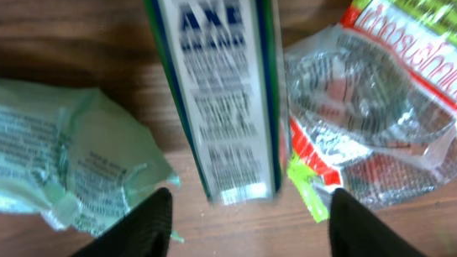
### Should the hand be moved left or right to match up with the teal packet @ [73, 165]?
Easy: left.

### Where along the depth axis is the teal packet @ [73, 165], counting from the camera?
0.09 m or so.

